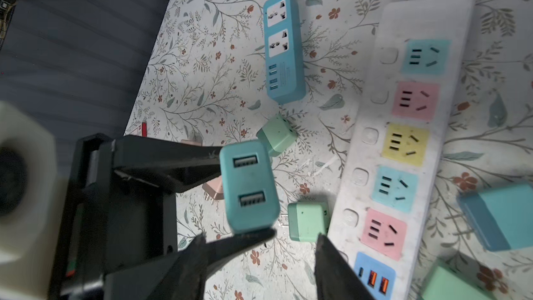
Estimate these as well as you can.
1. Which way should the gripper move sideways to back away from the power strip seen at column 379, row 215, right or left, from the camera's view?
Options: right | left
left
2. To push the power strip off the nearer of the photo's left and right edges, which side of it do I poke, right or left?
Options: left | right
left
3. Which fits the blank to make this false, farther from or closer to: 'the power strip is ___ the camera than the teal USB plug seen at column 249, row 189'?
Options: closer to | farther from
closer to
